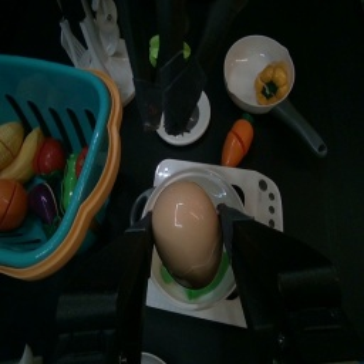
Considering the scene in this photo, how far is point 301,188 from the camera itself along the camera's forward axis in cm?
34.6

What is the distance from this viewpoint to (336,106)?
0.39m

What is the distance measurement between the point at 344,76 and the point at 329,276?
0.45 m

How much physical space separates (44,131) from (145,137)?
0.16 meters

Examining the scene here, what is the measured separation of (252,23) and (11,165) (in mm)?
484

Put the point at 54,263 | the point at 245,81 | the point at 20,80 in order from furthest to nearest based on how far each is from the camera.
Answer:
the point at 245,81, the point at 20,80, the point at 54,263

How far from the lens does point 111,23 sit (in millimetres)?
391

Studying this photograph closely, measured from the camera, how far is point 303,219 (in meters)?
0.33

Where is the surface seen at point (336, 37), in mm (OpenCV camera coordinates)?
(300, -215, 432)

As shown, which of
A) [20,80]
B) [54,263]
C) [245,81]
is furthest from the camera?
[245,81]

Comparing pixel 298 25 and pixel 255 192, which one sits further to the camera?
pixel 298 25

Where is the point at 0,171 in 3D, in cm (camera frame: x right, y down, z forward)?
(-28.3, -1.4, 34.4)

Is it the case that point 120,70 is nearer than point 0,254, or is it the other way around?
point 0,254

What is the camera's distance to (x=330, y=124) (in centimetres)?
37.6

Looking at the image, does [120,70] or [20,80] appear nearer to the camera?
[20,80]

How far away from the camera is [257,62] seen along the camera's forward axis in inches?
16.68

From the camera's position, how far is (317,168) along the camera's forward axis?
354 millimetres

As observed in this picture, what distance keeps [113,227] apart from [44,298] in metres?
0.12

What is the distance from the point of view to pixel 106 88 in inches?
10.22

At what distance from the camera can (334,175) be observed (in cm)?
34.9

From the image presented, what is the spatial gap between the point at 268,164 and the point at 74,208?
288 millimetres

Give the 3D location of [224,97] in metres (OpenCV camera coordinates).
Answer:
(0.076, -0.119, 0.407)

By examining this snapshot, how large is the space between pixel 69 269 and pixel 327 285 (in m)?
0.35
